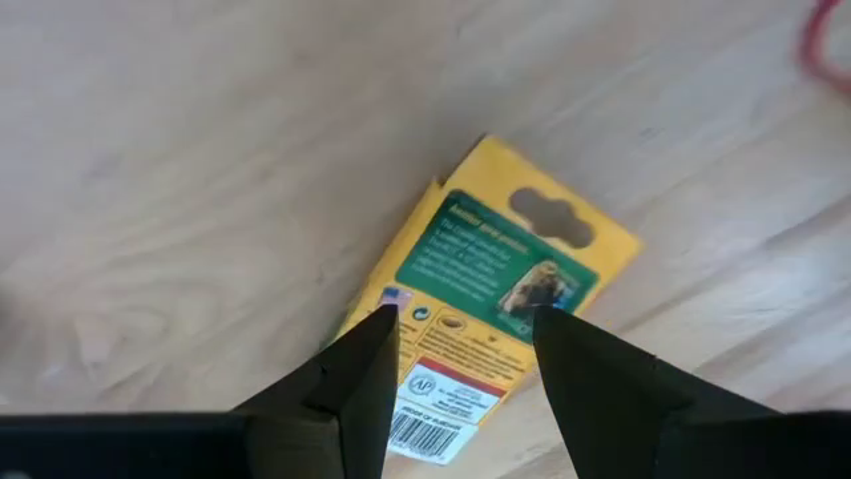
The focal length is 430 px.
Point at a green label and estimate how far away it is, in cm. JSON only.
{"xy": [492, 253], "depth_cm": 13.0}
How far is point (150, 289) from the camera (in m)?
0.126
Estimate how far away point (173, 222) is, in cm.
11.8
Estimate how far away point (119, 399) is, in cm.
14.1
